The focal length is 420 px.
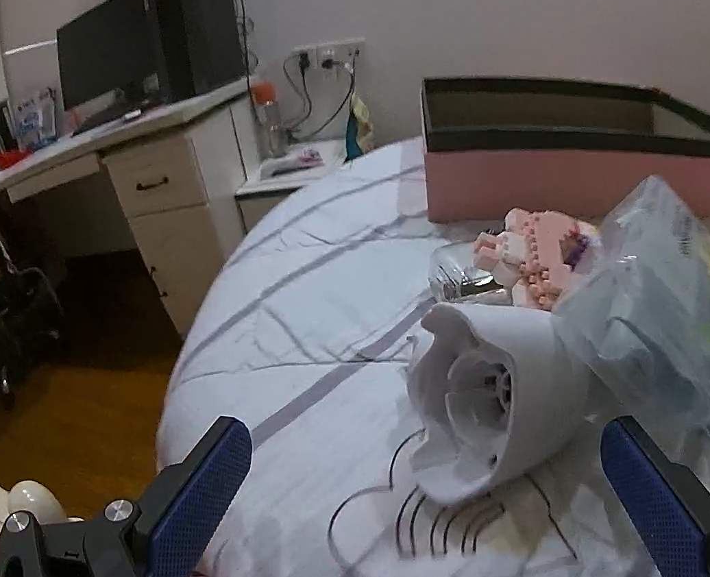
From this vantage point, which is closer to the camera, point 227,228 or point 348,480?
point 348,480

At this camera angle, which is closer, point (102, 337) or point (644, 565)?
point (644, 565)

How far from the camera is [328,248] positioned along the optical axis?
0.813ft

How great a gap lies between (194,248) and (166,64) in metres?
0.548

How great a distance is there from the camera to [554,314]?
0.108 metres

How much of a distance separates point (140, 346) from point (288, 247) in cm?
138.7

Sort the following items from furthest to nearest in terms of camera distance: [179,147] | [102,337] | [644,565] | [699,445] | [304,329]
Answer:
[102,337] → [179,147] → [304,329] → [699,445] → [644,565]

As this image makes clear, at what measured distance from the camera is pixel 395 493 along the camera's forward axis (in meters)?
0.118

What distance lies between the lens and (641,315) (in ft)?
0.314

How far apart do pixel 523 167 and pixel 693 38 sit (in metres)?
1.513

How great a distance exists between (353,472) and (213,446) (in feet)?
0.164

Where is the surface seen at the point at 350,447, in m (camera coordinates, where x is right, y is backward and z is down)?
(-0.003, -0.135, 0.053)

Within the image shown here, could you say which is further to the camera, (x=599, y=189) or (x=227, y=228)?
(x=227, y=228)

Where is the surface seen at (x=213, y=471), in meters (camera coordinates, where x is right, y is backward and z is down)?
(-0.036, -0.093, 0.044)

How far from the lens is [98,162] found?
986 millimetres

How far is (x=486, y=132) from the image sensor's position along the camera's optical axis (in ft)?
0.743

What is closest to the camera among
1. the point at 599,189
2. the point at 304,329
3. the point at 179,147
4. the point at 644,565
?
the point at 644,565

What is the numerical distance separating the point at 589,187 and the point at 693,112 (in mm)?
225

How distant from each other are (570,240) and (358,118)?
117.1 centimetres

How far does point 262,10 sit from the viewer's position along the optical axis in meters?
1.187

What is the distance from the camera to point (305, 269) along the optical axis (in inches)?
9.11

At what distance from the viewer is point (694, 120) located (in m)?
0.293

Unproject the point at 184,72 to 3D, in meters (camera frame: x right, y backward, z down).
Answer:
(-0.509, -1.024, -0.607)
